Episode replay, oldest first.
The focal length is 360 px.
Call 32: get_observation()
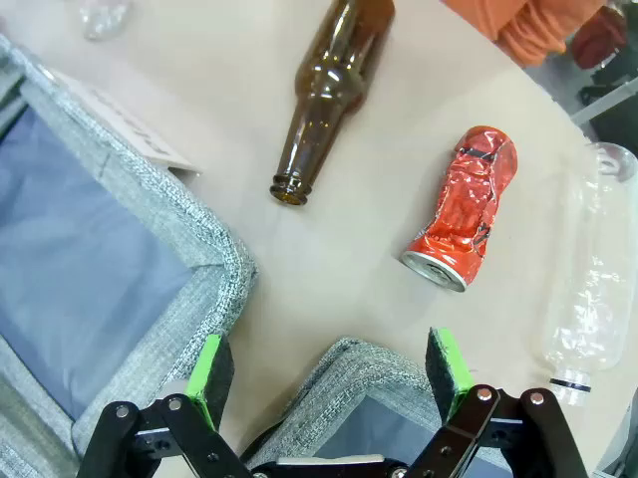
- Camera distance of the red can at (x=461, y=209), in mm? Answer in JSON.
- {"value_mm": 239}
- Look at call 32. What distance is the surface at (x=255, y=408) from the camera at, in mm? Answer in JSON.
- {"value_mm": 238}
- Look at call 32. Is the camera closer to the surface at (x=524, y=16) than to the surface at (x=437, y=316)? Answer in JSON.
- {"value": false}
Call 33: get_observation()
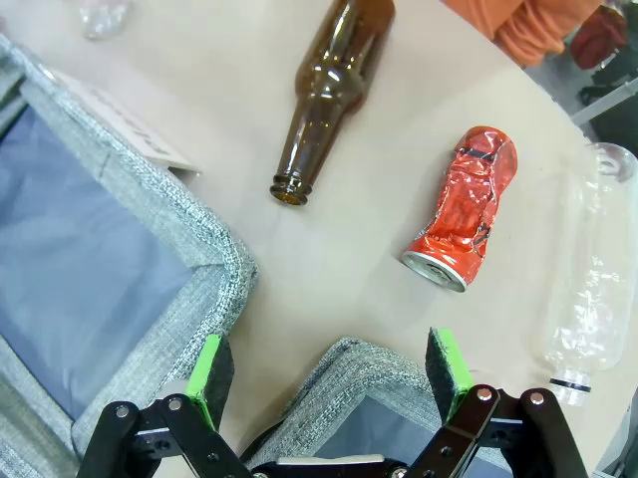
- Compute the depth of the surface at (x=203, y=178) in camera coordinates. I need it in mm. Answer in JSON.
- {"value_mm": 254}
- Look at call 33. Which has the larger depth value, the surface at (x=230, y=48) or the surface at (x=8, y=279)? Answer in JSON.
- {"value": "surface at (x=230, y=48)"}
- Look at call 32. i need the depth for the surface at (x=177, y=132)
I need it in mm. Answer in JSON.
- {"value_mm": 255}
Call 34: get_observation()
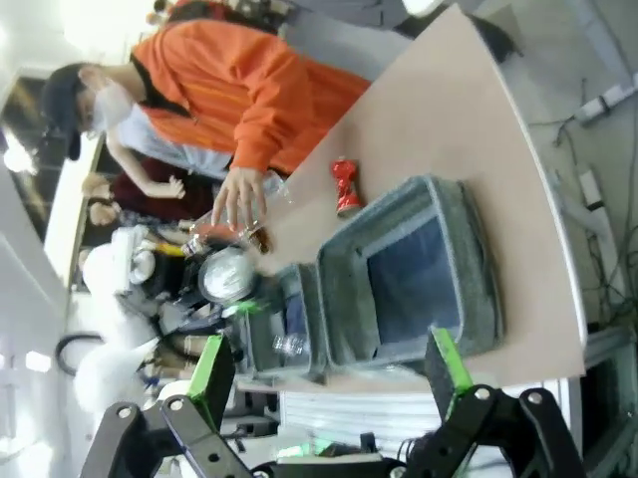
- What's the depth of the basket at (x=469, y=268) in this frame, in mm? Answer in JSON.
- {"value_mm": 384}
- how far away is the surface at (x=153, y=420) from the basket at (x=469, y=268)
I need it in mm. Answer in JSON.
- {"value_mm": 366}
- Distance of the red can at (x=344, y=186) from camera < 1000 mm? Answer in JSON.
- {"value": true}
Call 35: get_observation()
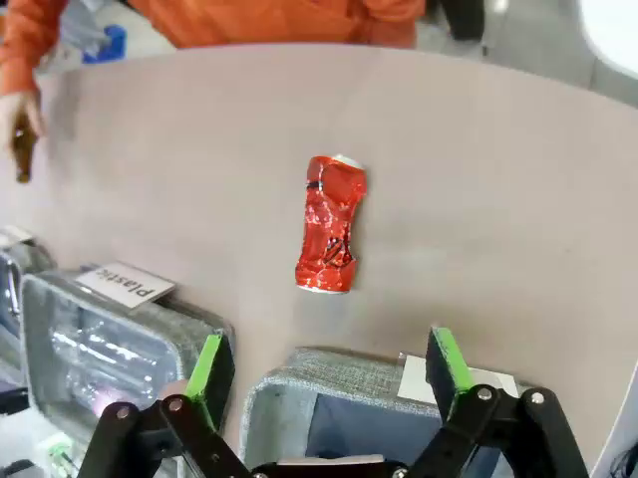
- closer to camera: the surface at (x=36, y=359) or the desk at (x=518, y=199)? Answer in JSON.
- {"value": "desk at (x=518, y=199)"}
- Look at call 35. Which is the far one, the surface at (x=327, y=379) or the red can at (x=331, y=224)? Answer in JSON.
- {"value": "red can at (x=331, y=224)"}
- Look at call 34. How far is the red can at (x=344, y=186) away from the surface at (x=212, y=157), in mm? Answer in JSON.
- {"value_mm": 924}
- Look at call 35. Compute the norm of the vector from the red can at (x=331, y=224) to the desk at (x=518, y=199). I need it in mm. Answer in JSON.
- {"value_mm": 183}
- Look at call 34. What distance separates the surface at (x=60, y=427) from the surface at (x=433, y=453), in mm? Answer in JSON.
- {"value_mm": 5552}
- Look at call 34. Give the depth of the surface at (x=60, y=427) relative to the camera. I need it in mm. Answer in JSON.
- {"value_mm": 3561}
